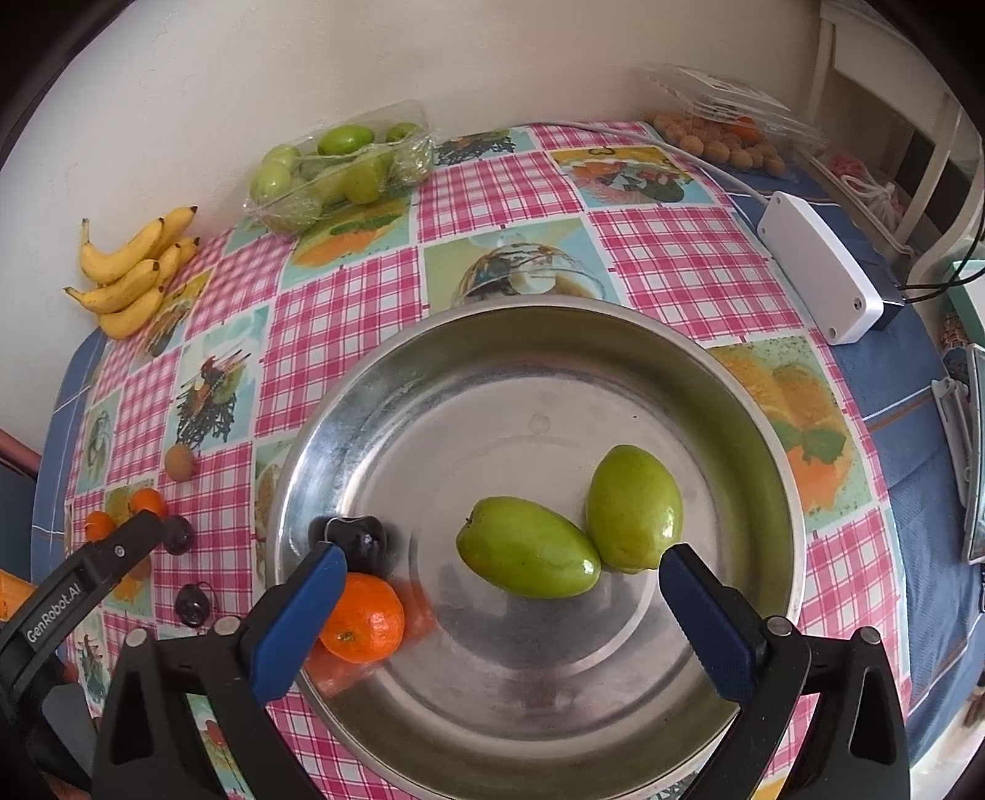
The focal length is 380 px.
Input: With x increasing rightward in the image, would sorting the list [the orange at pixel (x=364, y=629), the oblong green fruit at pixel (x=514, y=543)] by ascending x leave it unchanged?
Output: yes
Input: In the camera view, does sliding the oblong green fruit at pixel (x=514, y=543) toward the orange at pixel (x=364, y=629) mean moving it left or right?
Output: left
